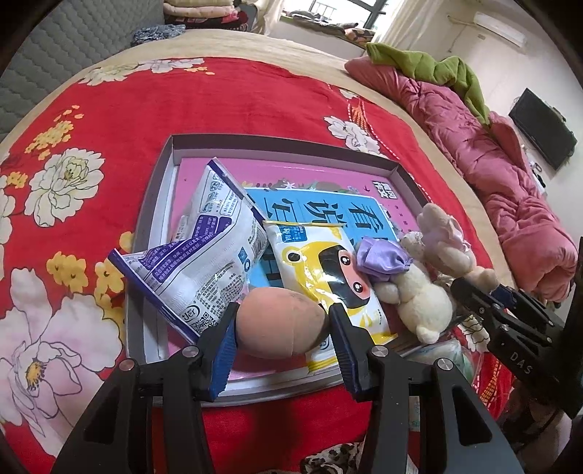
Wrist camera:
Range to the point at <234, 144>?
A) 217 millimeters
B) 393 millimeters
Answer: A) 217 millimeters
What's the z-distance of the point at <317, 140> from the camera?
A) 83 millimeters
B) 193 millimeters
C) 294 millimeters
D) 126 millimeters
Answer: C) 294 millimeters
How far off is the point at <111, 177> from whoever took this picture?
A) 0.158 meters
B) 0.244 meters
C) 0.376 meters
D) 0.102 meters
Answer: A) 0.158 meters
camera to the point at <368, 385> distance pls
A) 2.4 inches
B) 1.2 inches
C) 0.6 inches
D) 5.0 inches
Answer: A) 2.4 inches
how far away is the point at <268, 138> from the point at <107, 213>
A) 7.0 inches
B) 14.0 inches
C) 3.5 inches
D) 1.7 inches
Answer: A) 7.0 inches
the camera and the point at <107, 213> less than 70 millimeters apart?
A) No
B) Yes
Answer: A) No
